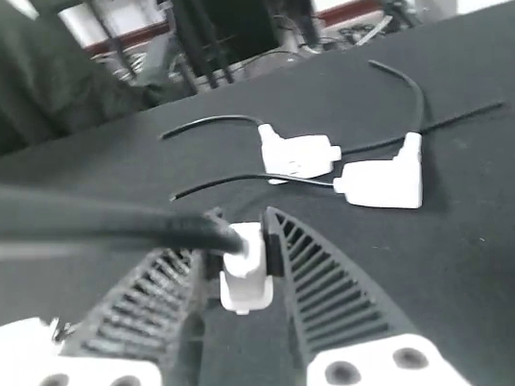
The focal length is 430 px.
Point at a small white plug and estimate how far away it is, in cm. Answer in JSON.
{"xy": [246, 286], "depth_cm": 12.0}
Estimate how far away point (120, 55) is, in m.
1.519
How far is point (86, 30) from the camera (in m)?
1.772
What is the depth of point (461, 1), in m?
1.030
